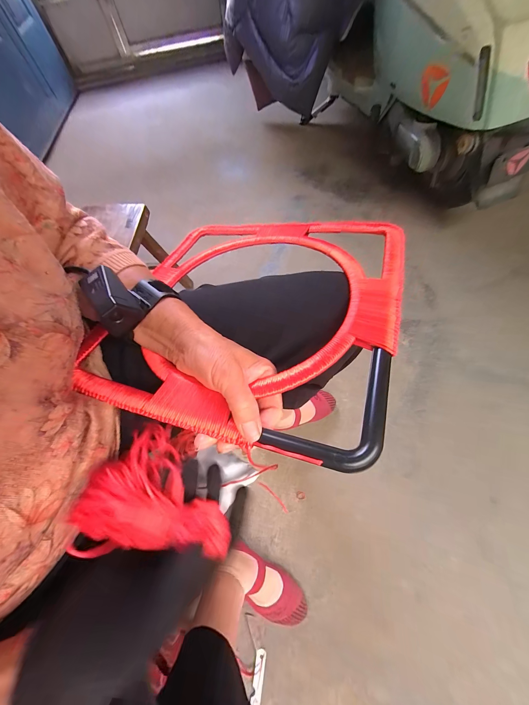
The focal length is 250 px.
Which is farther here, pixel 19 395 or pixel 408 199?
pixel 408 199

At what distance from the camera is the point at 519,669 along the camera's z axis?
48.9 centimetres

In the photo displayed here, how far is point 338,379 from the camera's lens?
745 millimetres

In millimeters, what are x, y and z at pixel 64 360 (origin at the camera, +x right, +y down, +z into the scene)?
(-162, 7, 205)

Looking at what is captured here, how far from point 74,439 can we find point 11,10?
2.24 m

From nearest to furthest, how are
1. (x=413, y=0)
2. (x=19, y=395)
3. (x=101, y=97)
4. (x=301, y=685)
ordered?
(x=19, y=395) < (x=301, y=685) < (x=413, y=0) < (x=101, y=97)

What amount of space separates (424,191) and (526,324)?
0.60 metres

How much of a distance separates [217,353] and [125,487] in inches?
5.09

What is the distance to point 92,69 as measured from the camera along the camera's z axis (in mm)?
1808

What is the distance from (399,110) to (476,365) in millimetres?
897

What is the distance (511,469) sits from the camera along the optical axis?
636 mm

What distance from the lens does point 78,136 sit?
152.6 cm

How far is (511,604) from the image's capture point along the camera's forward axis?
52.5 centimetres

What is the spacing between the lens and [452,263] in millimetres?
1077

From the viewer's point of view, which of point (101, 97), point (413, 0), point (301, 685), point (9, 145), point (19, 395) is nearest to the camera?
point (19, 395)

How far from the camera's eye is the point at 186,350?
23.3cm

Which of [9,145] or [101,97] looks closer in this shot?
[9,145]

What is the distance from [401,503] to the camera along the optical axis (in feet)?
2.02

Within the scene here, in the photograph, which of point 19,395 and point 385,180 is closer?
point 19,395

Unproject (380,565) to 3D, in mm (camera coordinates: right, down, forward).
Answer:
(258, 474, 562)

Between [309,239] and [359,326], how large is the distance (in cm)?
17.5

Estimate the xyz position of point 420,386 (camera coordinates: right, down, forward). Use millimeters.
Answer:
(451, 98, 731)

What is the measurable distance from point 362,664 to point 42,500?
692 mm
